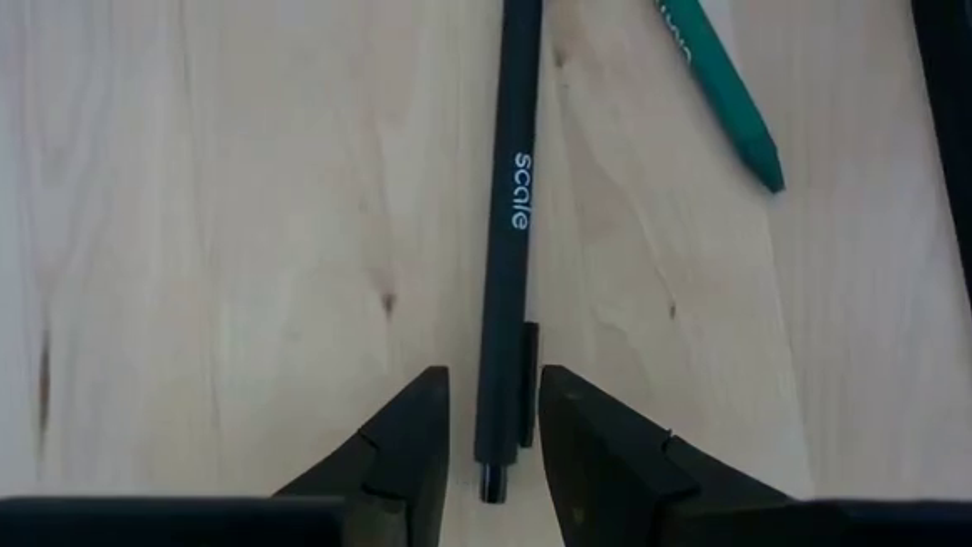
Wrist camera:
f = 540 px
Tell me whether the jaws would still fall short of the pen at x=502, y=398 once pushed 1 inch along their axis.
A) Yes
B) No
B)
